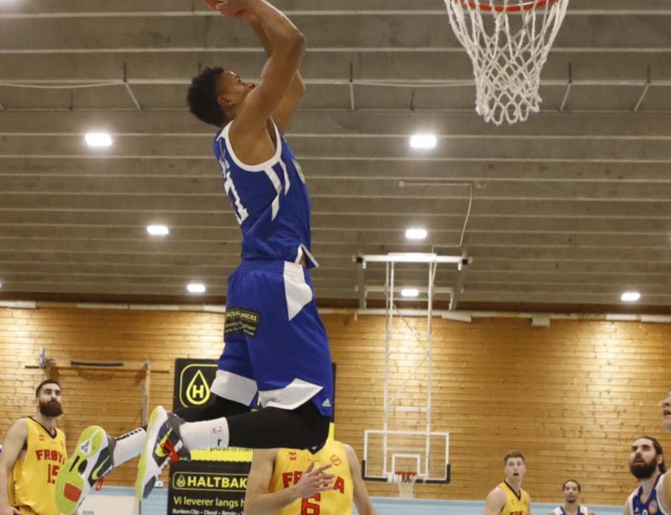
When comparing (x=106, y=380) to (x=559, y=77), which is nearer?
(x=559, y=77)

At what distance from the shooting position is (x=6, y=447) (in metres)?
7.28

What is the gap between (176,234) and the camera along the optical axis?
68.8 feet

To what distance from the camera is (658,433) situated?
74.0 ft

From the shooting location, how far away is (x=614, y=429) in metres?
22.7

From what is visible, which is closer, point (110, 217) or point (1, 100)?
point (1, 100)

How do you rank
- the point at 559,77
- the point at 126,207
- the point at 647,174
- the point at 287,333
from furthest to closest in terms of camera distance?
the point at 126,207, the point at 647,174, the point at 559,77, the point at 287,333

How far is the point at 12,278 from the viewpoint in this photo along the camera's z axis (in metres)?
24.1

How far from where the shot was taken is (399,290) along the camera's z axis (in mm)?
22934

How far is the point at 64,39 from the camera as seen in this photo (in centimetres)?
1409

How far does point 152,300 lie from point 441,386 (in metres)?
7.11

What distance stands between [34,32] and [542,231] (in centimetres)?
964

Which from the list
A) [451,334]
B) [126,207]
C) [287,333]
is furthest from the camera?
[451,334]

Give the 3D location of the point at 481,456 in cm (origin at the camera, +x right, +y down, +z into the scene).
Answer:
(327, 448, 2284)

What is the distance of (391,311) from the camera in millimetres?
23152

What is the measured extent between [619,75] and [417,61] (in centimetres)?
273

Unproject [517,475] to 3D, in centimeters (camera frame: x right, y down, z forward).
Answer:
(178, 214, 991)

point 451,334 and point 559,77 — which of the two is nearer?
point 559,77

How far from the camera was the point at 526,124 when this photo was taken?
50.5ft

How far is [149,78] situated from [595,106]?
6.23 m

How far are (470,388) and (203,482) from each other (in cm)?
634

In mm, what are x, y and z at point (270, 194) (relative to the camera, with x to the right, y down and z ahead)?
(-272, -264, 4471)

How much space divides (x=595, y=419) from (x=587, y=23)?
1240 cm
